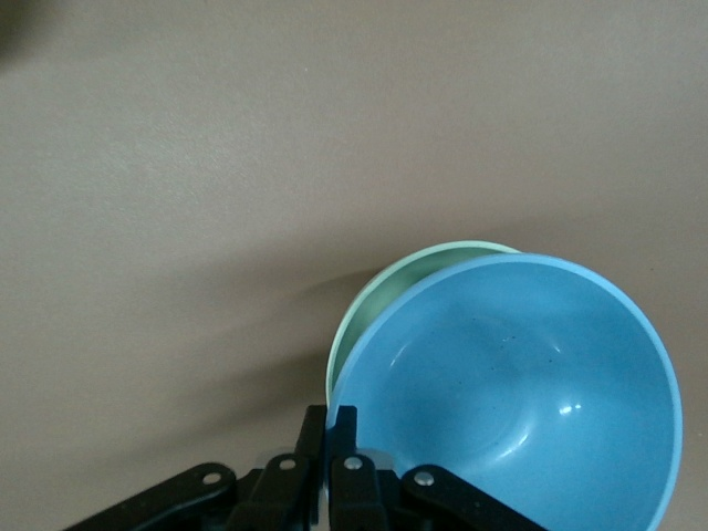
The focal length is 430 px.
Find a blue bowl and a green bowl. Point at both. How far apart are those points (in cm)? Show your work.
Blue bowl: pixel (514, 373), depth ≈ 18.0 cm
Green bowl: pixel (387, 287), depth ≈ 18.6 cm
Difference across the image ≈ 6.4 cm
Depth difference = 18.6 − 18.0 = 0.6 cm
Total distance = √(difference across the image² + depth difference²) = √(6.4² + 0.6²) = 6.4 cm
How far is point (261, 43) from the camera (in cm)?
21.7
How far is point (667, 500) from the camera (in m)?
0.152
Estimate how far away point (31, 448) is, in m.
0.224
